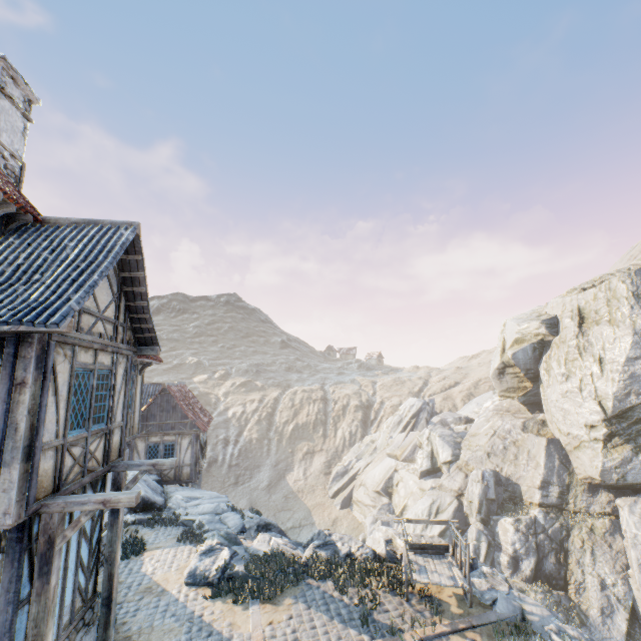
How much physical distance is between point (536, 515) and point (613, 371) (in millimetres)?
11247

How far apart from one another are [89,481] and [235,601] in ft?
17.7

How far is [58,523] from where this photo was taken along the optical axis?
550 centimetres

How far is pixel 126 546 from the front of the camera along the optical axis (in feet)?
39.3

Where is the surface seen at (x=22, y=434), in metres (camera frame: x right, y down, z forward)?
(-4.79, 1.83, 5.16)

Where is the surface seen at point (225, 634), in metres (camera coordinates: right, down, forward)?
(-2.32, 7.68, 7.84)

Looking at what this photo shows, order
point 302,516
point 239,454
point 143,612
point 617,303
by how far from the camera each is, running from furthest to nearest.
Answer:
1. point 239,454
2. point 302,516
3. point 617,303
4. point 143,612

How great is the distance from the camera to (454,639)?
7.53 metres

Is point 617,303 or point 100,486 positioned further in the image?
point 617,303

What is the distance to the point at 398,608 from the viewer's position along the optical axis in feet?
28.2

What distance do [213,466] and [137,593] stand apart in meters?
36.2

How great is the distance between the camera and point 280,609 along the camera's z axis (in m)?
8.66

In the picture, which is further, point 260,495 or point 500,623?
point 260,495

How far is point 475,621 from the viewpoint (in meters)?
7.98

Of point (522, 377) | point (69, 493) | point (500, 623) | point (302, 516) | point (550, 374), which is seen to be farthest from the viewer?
point (302, 516)

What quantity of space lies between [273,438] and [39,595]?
4669 cm

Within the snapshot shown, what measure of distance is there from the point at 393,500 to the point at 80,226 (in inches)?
1352

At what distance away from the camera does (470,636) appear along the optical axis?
7.60m

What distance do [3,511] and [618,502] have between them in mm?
29691

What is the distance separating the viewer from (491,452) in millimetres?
28609

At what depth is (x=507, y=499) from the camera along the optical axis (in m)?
24.7

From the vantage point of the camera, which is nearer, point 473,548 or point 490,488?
point 473,548

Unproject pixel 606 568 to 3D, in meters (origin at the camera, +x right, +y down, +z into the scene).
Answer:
(17.02, 14.76, 19.08)
